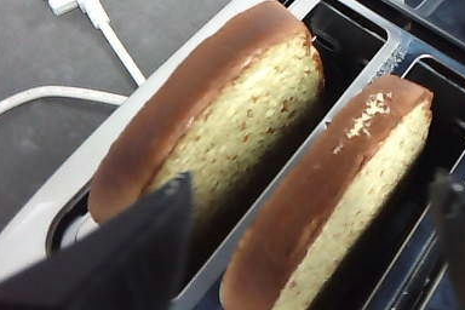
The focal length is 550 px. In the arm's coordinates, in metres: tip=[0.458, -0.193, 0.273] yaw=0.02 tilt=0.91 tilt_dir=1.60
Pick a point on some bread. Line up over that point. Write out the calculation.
Bread: at (319, 211)
Where the gripper would land: (314, 216)
Gap right in the image ≈ 0.001 m
Gap up in the image ≈ 0.001 m
Image right, in the arm's axes = (cos(yaw), sin(yaw)) = (cos(0.02), sin(0.02)) = (1.000, 0.020)
Image up, in the arm's axes = (-sin(yaw), cos(yaw)) = (-0.020, 1.000)
Move = gap right · image right + gap up · image up = 0.001 · (1.000, 0.020) + 0.001 · (-0.020, 1.000) = (0.001, 0.001) m
Goal = tip + move = (0.458, -0.193) + (0.001, 0.001) = (0.459, -0.192) m
Length of the move = √(0.001² + 0.001²) = 0.001 m
Lined up before moving (within 0.02 m)? 0.001 < 0.02, so yes
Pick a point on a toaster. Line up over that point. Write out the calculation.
Toaster: at (385, 7)
Where the gripper would land: (314, 216)
Gap right in the image ≈ 0.031 m
Gap up in the image ≈ 0.109 m
Image right, in the arm's axes = (cos(yaw), sin(yaw)) = (cos(0.02), sin(0.02)) = (1.000, 0.020)
Image up, in the arm's axes = (-sin(yaw), cos(yaw)) = (-0.020, 1.000)
Move = gap right · image right + gap up · image up = 0.031 · (1.000, 0.020) + 0.109 · (-0.020, 1.000) = (0.029, 0.110) m
Goal = tip + move = (0.458, -0.193) + (0.029, 0.110) = (0.487, -0.083) m
Length of the move = √(0.029² + 0.110²) = 0.114 m
Lined up before moving (within 0.02 m)? 0.114 ≥ 0.02, so no
